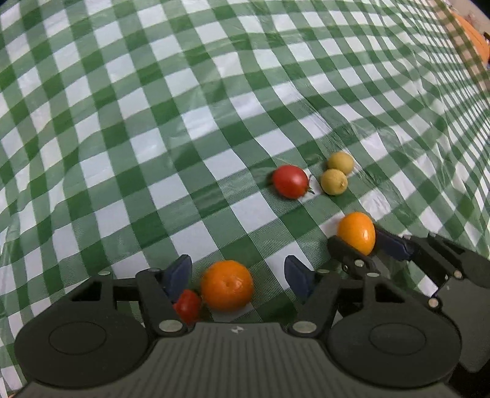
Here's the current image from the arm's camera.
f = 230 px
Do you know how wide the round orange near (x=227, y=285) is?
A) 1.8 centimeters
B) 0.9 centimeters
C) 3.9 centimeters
C
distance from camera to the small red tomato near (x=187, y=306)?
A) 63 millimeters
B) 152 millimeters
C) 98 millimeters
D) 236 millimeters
B
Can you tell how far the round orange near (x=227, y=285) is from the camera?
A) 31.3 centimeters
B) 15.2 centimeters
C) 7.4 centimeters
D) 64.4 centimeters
B
